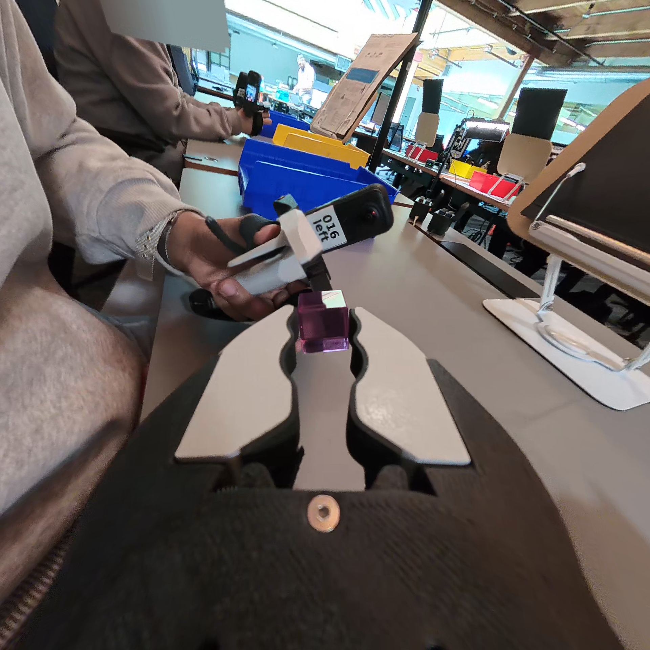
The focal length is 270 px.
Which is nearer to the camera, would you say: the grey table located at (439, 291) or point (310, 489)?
point (310, 489)
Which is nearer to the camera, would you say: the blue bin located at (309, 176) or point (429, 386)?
point (429, 386)
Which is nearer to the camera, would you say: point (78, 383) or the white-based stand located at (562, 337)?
point (78, 383)
